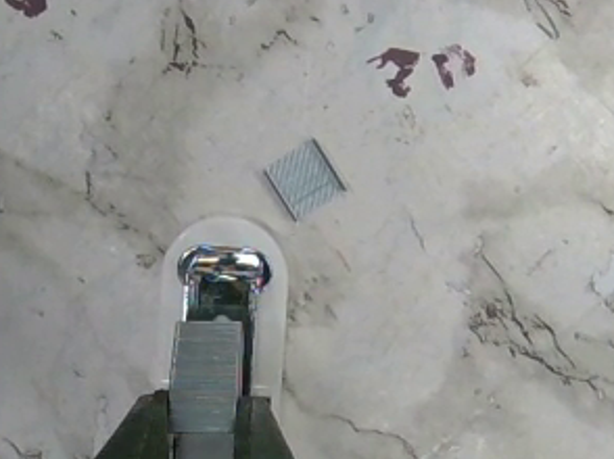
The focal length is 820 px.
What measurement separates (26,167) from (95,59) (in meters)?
0.028

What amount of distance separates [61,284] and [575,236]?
0.372 ft

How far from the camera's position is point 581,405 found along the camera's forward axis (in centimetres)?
18.6

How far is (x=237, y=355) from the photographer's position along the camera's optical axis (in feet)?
0.493

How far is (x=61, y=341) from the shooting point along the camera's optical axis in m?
0.181

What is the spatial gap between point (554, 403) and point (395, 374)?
0.037 meters

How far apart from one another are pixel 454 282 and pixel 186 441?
0.070 m

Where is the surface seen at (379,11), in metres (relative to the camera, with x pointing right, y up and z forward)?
(0.015, 0.045, 0.177)

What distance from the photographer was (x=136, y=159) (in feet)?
0.584

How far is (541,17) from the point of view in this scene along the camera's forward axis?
0.587 ft

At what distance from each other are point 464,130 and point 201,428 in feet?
0.276

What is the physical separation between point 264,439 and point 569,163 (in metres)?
0.099

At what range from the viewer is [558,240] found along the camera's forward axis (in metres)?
0.183

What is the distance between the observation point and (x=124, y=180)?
0.178 m

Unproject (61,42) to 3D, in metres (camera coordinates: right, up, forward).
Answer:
(-0.052, 0.040, 0.176)

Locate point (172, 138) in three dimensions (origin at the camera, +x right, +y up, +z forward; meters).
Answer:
(-0.029, 0.019, 0.178)

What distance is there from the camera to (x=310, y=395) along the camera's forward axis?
184 mm

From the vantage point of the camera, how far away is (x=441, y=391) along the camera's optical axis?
185mm
